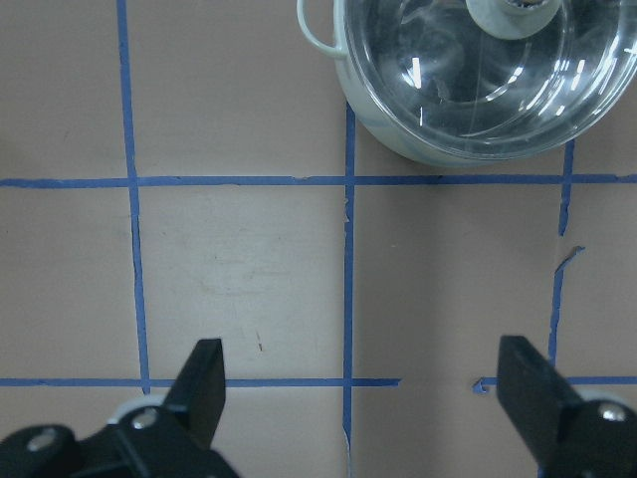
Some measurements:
<question>What's the depth to the spot at (x=389, y=279) (centimetres)? Digits only.</question>
<answer>51.3</answer>
<question>What's the depth to the spot at (x=241, y=405) (centimetres)? Digits only.</question>
<answer>52.5</answer>
<question>What's the depth to the spot at (x=54, y=42) (centimetres)? Digits only.</question>
<answer>48.7</answer>
